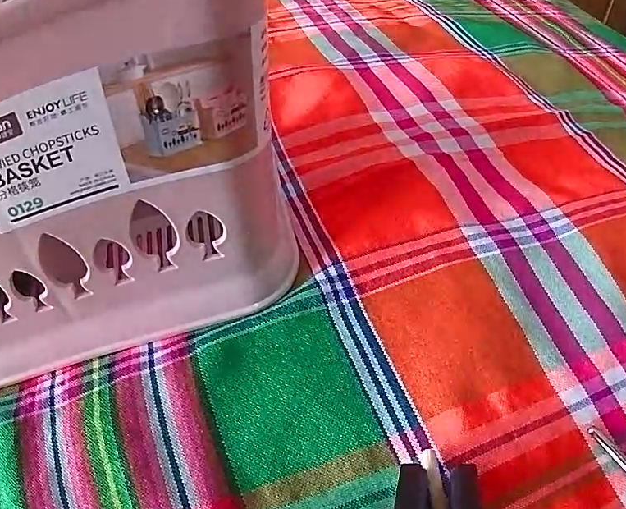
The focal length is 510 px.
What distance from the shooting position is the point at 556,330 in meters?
0.144

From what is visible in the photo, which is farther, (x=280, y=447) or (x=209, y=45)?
(x=280, y=447)

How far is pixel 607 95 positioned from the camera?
0.795 feet

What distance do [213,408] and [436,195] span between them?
108mm

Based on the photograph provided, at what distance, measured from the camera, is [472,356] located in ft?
0.459

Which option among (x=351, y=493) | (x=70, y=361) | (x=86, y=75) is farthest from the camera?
(x=70, y=361)

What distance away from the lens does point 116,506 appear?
0.390ft

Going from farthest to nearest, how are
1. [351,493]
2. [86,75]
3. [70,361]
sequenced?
1. [70,361]
2. [351,493]
3. [86,75]

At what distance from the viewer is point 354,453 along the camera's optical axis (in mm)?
125

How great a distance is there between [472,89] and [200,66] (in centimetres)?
17.7

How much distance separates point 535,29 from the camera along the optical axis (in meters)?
0.302

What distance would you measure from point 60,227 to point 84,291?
2.6 cm

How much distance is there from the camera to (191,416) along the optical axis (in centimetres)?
13.5

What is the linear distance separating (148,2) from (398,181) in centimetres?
12.4

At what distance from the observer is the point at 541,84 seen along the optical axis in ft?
0.807

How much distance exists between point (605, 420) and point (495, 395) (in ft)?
0.115

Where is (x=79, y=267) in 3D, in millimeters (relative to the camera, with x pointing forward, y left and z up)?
(132, 67, -1)

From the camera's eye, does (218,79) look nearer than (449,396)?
Yes

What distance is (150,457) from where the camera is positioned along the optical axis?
0.126 m

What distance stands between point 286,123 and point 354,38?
0.324 feet

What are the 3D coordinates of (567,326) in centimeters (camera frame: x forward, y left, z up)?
(14.4, -8.0, -2.1)

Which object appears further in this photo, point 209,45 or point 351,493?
point 351,493

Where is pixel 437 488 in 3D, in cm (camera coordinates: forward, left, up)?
(11.0, -2.9, -5.6)
